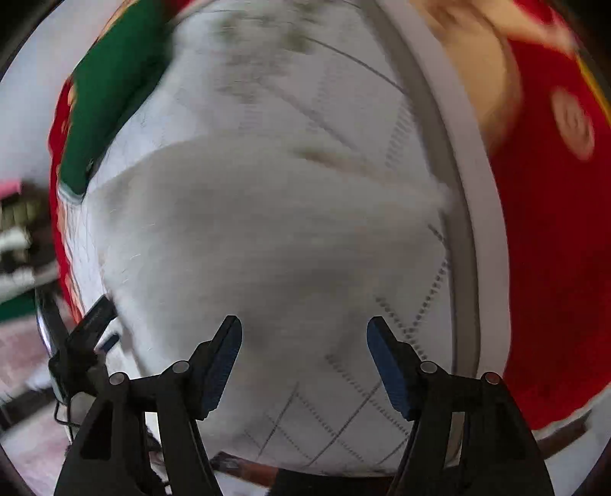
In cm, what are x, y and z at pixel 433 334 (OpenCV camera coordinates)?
(9.5, 5.5, 14.9)

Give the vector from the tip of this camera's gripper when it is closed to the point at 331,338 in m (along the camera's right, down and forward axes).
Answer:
(0.020, 0.027, 0.050)

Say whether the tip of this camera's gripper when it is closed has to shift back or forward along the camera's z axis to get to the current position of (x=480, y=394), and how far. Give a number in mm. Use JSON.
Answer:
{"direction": "back", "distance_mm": 75}

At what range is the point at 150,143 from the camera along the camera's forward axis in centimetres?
22.8

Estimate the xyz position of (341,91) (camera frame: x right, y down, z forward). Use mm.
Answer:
(27, -127, 143)

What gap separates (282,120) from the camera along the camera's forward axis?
0.165 m

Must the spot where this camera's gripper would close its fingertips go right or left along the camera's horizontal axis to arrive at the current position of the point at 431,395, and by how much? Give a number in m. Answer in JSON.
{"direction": "right", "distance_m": 0.039}

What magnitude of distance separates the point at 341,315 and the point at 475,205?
0.128 metres

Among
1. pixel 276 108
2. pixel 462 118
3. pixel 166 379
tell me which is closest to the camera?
pixel 166 379

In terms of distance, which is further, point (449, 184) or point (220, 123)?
point (220, 123)

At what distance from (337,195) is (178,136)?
0.196 m

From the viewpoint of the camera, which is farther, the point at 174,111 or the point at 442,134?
the point at 174,111

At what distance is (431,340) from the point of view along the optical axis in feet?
0.492

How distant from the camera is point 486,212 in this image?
123 mm

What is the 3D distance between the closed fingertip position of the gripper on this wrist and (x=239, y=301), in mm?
66

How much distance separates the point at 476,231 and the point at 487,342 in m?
0.089

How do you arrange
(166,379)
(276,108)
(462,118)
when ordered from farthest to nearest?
(276,108) → (462,118) → (166,379)

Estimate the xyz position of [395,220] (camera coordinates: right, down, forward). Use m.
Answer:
(0.060, -0.026, 0.147)

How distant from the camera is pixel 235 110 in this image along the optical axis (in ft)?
0.590

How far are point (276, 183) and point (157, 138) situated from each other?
202mm

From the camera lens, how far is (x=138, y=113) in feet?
0.764

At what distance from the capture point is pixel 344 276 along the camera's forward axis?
0.537 ft

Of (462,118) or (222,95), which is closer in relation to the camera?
(462,118)

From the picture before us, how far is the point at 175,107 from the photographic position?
205 mm

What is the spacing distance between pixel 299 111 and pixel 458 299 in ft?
0.609

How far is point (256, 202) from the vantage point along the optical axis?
0.159m

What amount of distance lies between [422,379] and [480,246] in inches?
4.50
